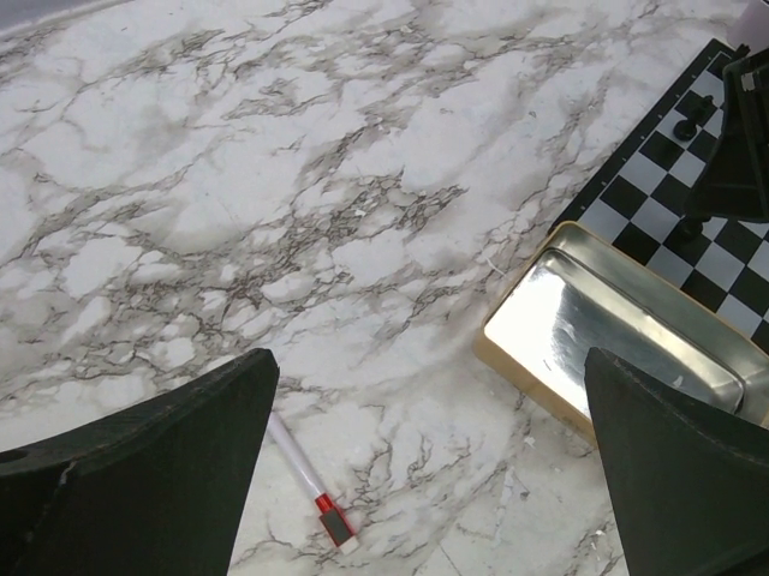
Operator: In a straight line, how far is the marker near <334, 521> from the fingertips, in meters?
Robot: The separation between the fingertips and the marker near <334, 521> measures 0.237 meters.
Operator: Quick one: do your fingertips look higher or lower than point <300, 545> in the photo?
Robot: In the photo, the fingertips appear higher than point <300, 545>.
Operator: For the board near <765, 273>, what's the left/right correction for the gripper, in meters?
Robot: The sideways correction needed to align the end effector with the board near <765, 273> is 0.262 meters to the right.
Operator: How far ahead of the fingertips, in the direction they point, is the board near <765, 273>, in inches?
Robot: The fingertips would draw even with the board near <765, 273> after a forward move of 7.9 inches.
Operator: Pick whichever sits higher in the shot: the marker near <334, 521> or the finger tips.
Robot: The finger tips are higher in the shot.
